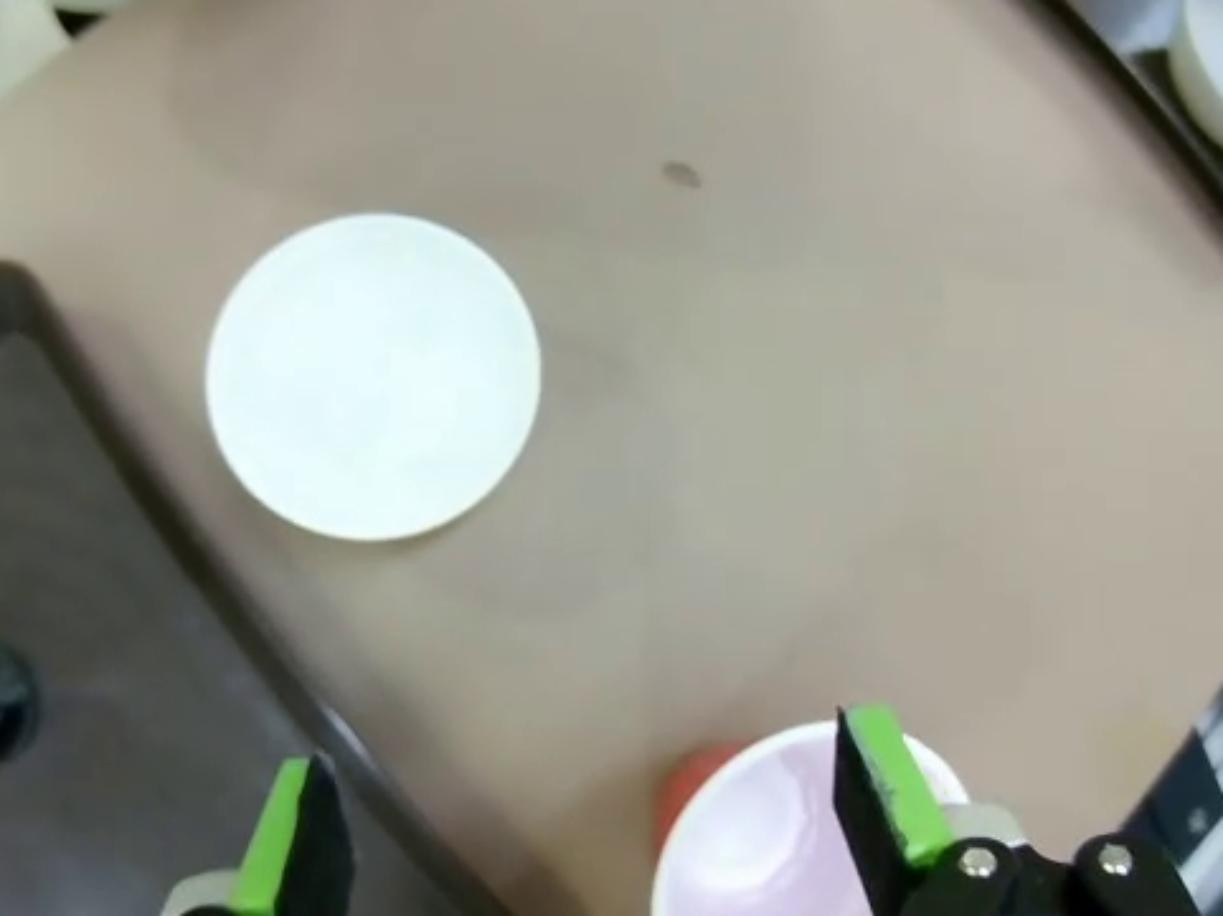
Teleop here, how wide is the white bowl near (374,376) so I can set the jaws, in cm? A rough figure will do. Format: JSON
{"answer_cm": 11}
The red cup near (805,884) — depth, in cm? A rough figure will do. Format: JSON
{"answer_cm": 30}
